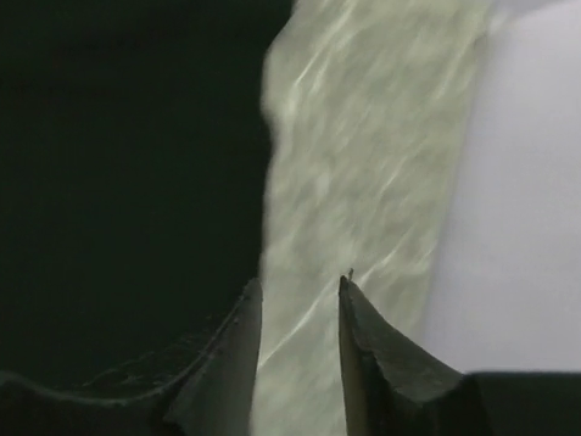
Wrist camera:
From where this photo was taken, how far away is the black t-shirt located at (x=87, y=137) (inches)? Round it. 11 inches
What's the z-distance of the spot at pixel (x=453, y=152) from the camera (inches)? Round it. 15 inches
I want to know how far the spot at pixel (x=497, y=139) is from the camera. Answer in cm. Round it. 38 centimeters
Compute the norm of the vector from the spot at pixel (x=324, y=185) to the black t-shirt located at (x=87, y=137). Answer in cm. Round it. 15 centimeters
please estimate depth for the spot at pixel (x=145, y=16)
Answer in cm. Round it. 28 centimeters
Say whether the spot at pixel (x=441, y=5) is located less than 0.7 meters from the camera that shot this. Yep
